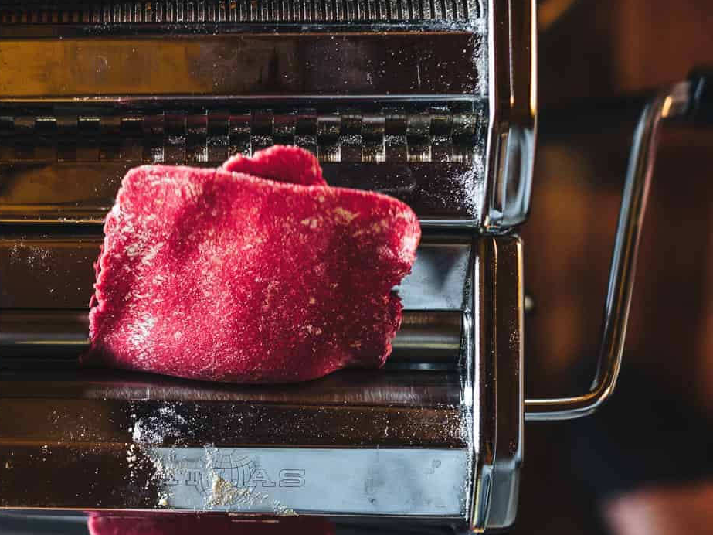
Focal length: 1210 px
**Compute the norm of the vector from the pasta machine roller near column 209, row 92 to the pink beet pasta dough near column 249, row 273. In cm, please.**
The distance is about 6.0 cm.

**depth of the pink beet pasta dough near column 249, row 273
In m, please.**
It's 0.398 m away.

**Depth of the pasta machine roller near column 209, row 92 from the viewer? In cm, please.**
About 39.4 cm.

